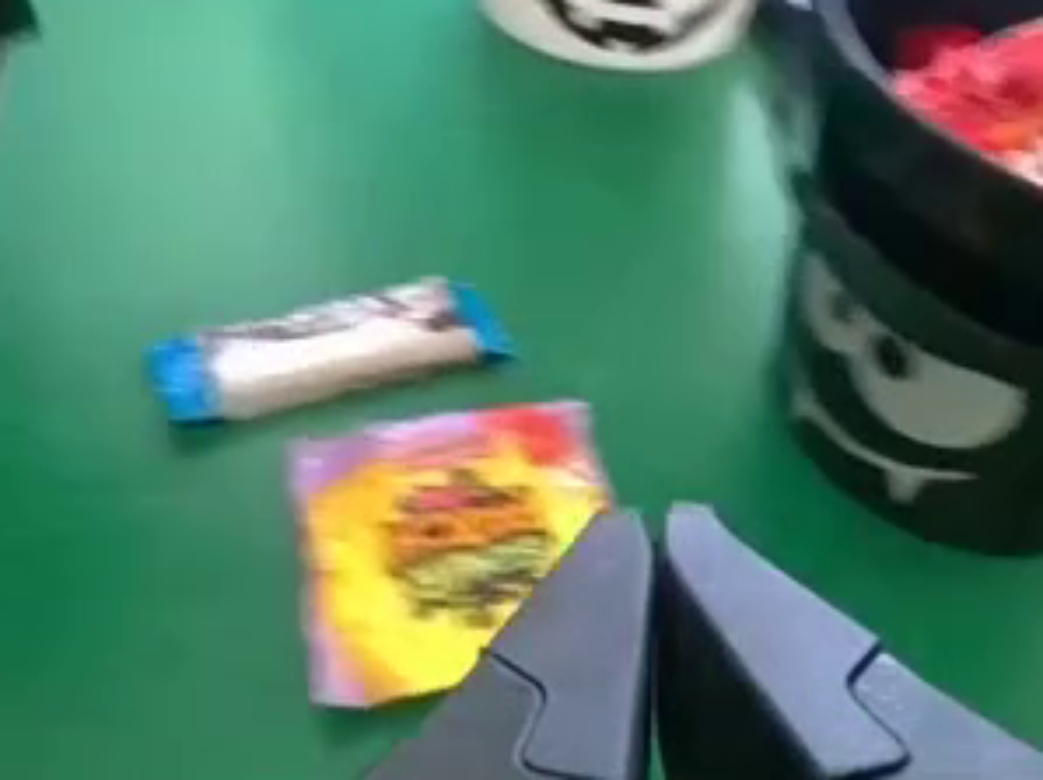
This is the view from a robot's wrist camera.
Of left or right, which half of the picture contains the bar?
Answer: left
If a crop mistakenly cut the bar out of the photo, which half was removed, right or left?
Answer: left
